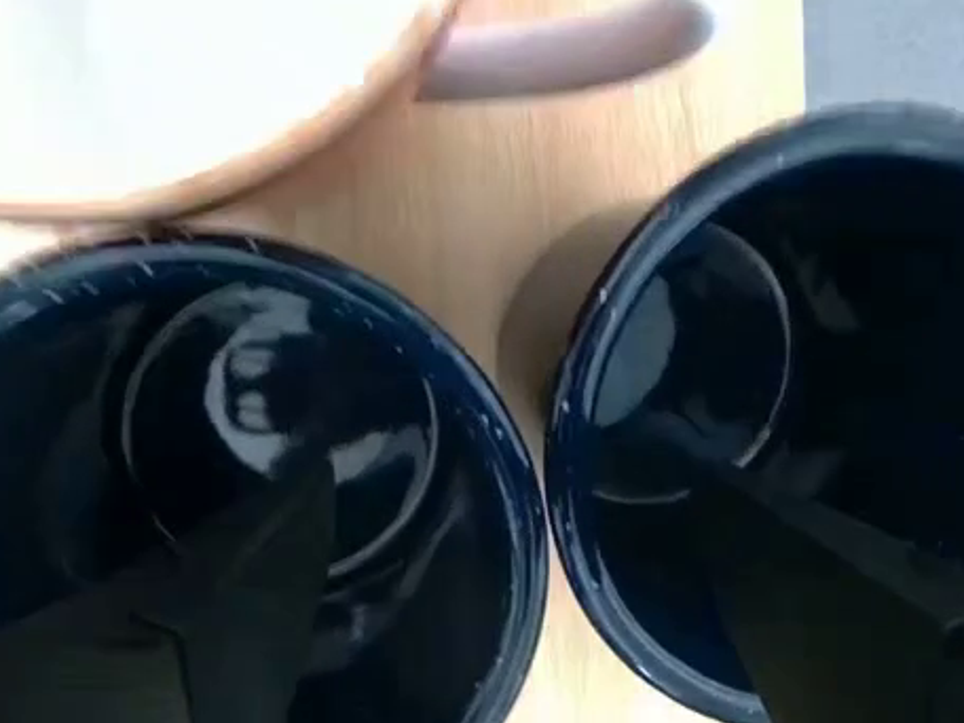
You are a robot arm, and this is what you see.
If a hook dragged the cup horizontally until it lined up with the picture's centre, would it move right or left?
right
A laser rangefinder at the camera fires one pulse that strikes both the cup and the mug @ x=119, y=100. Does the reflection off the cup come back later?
yes
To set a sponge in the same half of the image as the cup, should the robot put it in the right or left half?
left
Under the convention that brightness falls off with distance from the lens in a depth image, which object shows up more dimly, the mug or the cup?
the cup
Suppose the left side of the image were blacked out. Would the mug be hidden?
yes
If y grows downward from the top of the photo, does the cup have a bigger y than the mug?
yes
